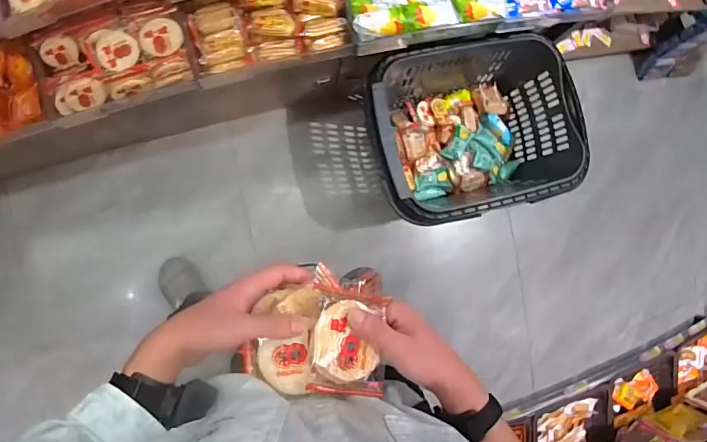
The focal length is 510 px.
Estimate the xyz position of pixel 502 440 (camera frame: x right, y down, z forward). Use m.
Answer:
(0.161, 0.219, 0.470)

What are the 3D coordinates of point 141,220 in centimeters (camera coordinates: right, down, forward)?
(-63.9, -0.1, 144.6)

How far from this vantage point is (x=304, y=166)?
1.515 metres

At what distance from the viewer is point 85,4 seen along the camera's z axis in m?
0.676

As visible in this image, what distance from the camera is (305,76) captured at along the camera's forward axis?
1.283 metres

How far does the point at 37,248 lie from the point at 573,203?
1762 millimetres

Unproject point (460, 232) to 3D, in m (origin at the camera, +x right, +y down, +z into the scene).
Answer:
(0.341, 0.038, 1.580)

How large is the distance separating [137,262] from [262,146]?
0.524 metres

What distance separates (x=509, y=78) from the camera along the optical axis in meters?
1.347

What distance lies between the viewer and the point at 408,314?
511mm

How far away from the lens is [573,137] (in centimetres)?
116.4

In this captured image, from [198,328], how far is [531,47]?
1072mm

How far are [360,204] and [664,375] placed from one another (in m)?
1.199

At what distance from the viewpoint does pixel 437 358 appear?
1.574ft

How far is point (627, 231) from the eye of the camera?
1602 mm

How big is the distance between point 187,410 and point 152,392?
38mm

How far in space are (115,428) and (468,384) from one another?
33.5 cm

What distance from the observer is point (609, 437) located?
1418 mm
